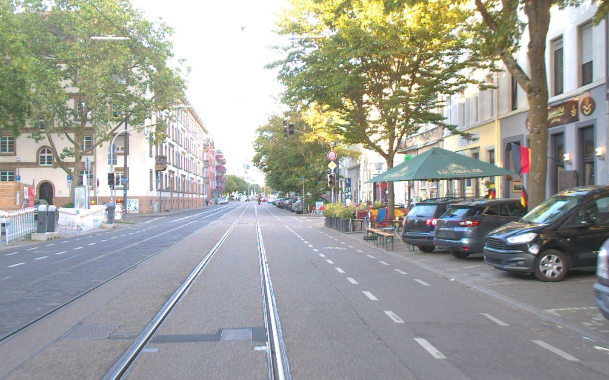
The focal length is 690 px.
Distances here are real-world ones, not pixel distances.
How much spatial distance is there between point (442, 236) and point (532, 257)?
4192 millimetres

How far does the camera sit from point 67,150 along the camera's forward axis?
213 ft

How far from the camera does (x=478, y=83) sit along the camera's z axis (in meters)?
27.9

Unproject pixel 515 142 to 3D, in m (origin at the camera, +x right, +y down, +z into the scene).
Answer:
(8.92, -1.93, 29.58)

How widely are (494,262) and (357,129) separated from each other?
1852 centimetres

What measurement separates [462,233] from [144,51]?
46111 mm

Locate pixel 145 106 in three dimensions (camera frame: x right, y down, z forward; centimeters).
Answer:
(-1371, -686, 5880)

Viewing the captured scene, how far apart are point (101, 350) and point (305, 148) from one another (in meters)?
62.6

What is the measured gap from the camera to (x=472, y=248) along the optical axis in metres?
16.6

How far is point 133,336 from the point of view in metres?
7.76

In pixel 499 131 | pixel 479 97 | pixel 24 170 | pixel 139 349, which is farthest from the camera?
pixel 24 170

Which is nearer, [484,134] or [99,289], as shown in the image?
[99,289]

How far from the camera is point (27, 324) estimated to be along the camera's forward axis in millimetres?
8412

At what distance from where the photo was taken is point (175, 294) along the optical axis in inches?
438

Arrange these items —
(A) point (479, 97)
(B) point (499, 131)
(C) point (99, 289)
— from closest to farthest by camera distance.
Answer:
1. (C) point (99, 289)
2. (B) point (499, 131)
3. (A) point (479, 97)

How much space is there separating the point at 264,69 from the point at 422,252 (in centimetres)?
1497

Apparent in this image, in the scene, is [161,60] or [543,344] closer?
[543,344]

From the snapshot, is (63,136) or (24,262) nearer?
(24,262)

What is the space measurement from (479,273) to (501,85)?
17543 millimetres

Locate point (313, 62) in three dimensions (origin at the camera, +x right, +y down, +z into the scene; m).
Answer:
(0.42, -5.63, 31.97)

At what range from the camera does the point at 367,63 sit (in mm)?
29943

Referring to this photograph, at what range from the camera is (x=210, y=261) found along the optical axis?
17.4 m

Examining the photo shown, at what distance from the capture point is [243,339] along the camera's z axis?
7537 millimetres
